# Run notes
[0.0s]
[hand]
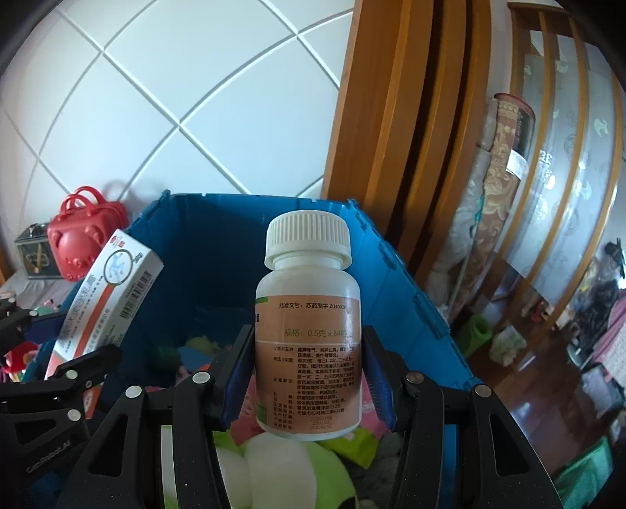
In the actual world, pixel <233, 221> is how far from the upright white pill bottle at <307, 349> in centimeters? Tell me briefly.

About 44.8 cm, straight-line.

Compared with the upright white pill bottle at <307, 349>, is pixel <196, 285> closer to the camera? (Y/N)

N.

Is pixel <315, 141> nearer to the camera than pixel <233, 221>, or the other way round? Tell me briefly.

I'd say pixel <233, 221>.

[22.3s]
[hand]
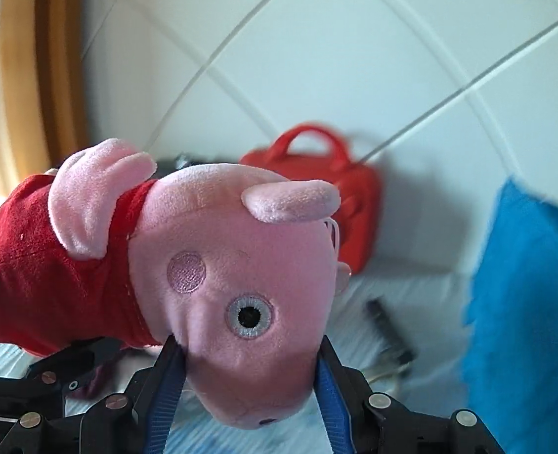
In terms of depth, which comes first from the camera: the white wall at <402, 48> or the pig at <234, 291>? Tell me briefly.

The nearer one is the pig.

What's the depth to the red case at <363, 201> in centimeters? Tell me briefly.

It's 53.6 cm away.

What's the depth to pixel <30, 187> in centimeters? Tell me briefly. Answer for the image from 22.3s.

The depth is 10.2 cm.

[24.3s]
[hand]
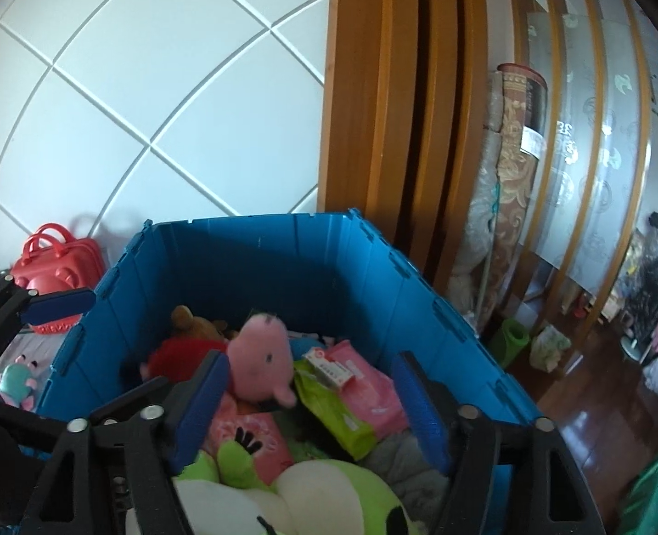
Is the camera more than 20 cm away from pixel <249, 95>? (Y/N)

Y.

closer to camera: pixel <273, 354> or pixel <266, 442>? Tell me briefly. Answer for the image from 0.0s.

Pixel <273, 354> is in front.

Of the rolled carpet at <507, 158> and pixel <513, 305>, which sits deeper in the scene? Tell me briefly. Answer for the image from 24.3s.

Pixel <513, 305> is further away.

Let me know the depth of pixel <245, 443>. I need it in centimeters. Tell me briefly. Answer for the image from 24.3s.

I'd say 23.4 cm.

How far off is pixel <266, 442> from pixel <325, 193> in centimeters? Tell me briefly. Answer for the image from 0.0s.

It comes to 61.4 cm.

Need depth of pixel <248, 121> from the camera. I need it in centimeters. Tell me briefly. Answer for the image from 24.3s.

62.3 cm, roughly.

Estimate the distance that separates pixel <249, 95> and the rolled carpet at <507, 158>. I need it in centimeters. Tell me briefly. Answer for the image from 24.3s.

Estimated: 84.7 cm.

